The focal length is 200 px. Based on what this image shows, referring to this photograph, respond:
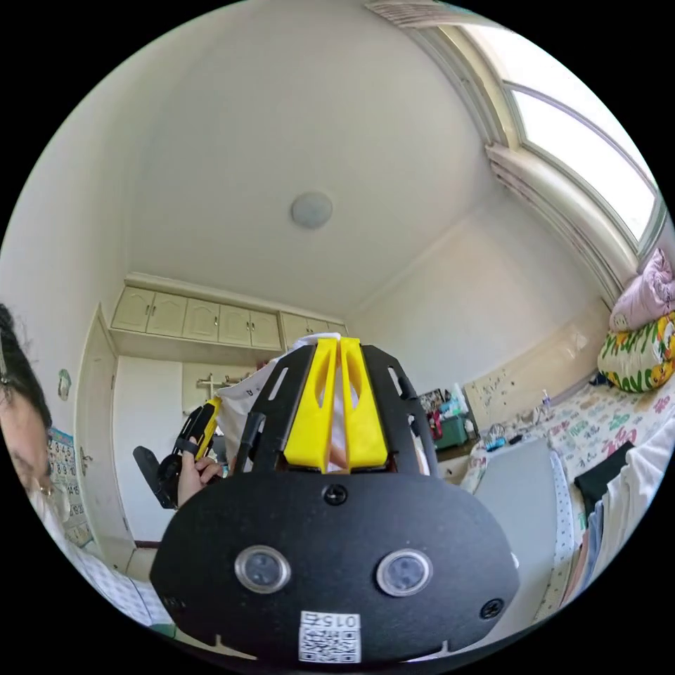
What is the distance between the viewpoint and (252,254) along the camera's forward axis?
333.8 centimetres

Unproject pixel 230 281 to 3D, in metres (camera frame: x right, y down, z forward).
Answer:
(-2.298, -1.265, 3.732)

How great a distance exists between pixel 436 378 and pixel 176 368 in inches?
227.04

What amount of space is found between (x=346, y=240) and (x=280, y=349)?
2.649 metres

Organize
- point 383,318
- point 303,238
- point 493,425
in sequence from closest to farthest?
point 493,425
point 303,238
point 383,318

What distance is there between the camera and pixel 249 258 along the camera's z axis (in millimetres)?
3382

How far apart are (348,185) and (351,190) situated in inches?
4.50

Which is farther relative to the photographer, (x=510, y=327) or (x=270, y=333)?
(x=270, y=333)

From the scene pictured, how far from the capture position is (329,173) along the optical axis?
234.4 centimetres

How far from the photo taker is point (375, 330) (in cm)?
523.3

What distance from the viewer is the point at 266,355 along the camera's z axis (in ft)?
14.407

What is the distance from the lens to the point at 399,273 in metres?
4.758

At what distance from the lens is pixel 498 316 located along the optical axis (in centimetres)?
304.7

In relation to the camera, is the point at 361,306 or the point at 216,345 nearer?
the point at 216,345

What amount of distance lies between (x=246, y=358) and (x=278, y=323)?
3.682ft

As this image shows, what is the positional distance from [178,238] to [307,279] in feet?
9.085

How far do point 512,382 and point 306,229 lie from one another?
15.080 feet

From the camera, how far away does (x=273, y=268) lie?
12.310 ft

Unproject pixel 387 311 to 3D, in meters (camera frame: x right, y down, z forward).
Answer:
(1.241, -0.764, 4.988)

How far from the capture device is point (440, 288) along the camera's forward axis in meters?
3.986

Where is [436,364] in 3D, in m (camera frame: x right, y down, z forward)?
(2.063, 0.490, 3.928)

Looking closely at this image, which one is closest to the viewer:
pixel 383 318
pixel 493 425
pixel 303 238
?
pixel 493 425

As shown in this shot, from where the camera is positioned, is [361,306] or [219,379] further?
[361,306]
